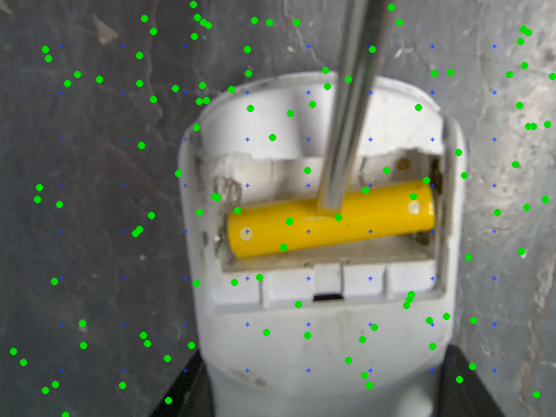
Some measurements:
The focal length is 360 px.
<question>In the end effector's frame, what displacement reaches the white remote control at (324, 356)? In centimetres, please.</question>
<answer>left 0.0 cm; up 1.9 cm; back 0.9 cm</answer>
